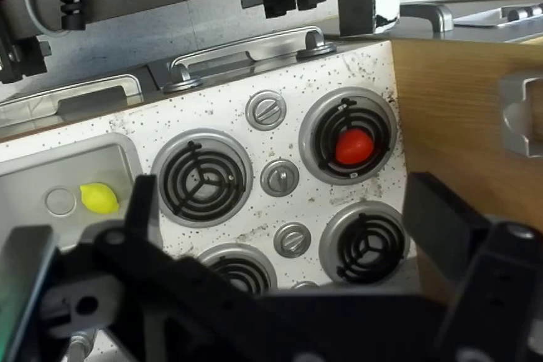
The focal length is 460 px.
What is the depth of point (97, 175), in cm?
63.3
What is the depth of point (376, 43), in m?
0.586
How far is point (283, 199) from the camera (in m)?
0.613
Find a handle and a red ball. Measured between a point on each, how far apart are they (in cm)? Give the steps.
Handle: at (22, 109), depth ≈ 86.3 cm
Red ball: at (354, 143), depth ≈ 59.7 cm
Offset across the image ≈ 54.3 cm
Depth offset = 86.3 - 59.7 = 26.6 cm
Total distance = √(offset across the image² + depth offset²) = √(54.3² + 26.6²) = 60.5 cm
